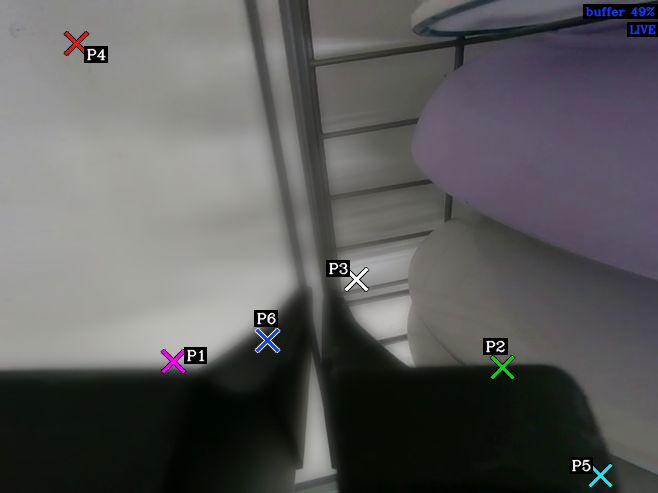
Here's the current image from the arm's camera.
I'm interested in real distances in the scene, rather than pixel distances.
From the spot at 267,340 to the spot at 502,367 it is 7 cm.
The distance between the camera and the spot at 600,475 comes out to 3 cm.
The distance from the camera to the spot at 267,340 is 9 cm.
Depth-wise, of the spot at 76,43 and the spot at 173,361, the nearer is the spot at 76,43.
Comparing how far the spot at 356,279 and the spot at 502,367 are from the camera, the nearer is the spot at 502,367.
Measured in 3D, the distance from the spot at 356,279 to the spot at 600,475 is 23 cm.
